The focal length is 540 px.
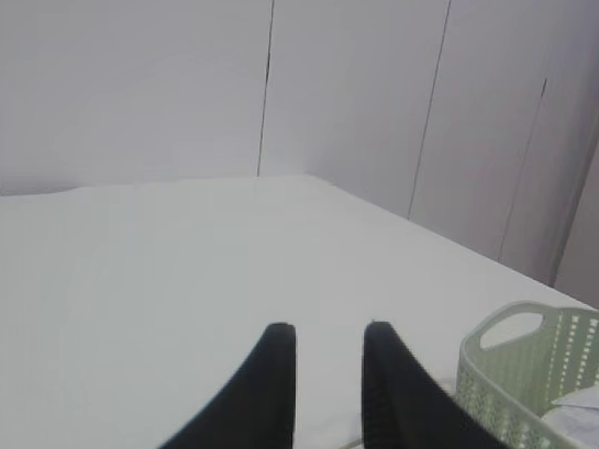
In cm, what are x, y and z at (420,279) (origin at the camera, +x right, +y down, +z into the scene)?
(13.5, 6.2, 60.1)

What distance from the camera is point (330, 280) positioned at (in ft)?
1.88

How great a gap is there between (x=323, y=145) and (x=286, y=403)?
885 millimetres

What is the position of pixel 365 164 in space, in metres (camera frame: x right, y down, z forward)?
(0.127, -0.116, 1.030)

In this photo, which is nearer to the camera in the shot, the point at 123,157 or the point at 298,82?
the point at 123,157

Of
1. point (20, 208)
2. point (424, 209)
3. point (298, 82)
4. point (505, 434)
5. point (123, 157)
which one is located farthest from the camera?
point (424, 209)

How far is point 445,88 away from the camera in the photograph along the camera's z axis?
1074 mm

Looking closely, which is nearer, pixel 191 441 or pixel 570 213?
pixel 191 441

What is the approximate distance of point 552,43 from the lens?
3.987 feet

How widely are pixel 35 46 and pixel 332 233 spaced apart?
435mm

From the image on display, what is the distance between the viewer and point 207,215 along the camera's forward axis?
71.7cm

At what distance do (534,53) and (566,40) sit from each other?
11.9 cm

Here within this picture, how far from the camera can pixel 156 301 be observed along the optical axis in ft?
1.62

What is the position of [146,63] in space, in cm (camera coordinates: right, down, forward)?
(-21.0, -22.3, 75.7)

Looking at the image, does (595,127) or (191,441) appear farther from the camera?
(595,127)

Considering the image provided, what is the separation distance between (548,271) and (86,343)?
1455 millimetres

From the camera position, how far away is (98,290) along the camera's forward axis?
0.50 m

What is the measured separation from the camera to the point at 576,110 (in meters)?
1.36

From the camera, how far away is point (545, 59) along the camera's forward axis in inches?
48.12

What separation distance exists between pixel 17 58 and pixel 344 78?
49.8 centimetres

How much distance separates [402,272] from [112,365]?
332mm

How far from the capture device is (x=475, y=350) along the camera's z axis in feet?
1.04

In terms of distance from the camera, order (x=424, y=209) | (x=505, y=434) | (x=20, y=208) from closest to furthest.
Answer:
1. (x=505, y=434)
2. (x=20, y=208)
3. (x=424, y=209)
